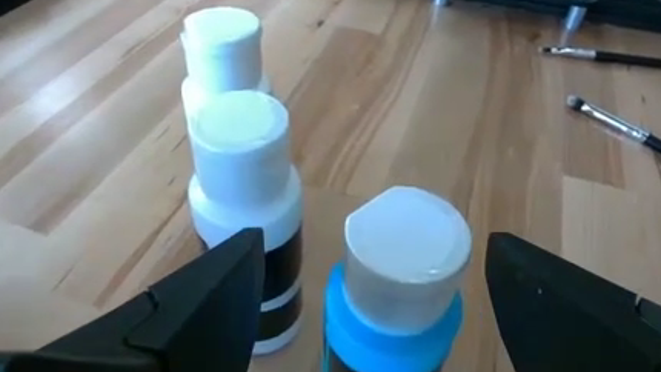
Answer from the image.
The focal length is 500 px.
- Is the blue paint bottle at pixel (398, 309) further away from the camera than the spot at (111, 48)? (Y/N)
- N
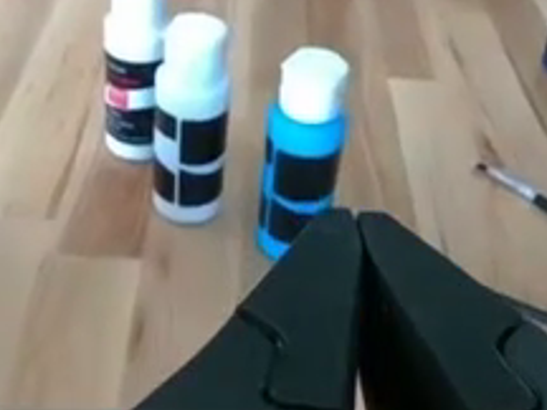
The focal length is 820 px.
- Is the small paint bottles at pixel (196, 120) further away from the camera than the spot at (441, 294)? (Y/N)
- Y
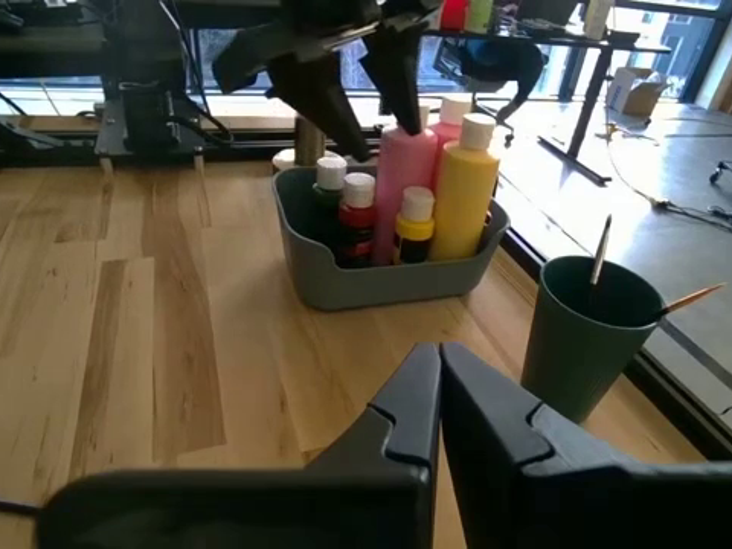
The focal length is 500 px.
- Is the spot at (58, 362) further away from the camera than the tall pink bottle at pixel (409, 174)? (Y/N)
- N
